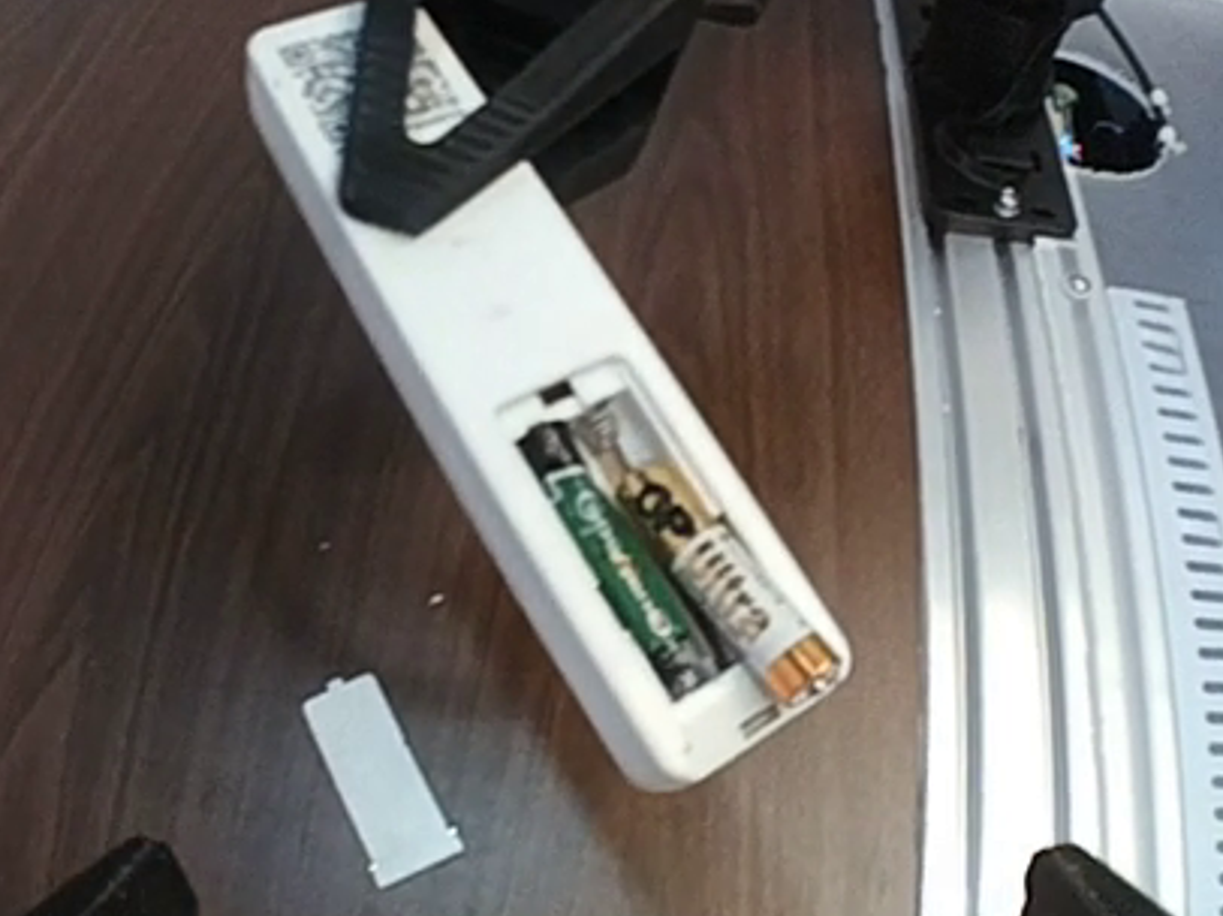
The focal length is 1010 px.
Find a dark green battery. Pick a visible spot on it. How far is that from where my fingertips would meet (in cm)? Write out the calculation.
Where the fingertips would meet: pixel (602, 914), depth ≈ 9.3 cm
Dark green battery: pixel (637, 586), depth ≈ 14.3 cm
Forward = object depth − fingertip depth = 14.3 − 9.3 = 5.0 cm
Right of the fingertips ≈ 0.5 cm
Down from the fingertips ≈ -2.5 cm
Total distance = √(forward² + right² + down²) = √(5.0² + 0.5² + (-2.5)²) = 5.6 cm
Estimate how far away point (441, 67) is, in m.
0.177
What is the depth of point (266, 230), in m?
0.404
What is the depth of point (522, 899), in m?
0.258
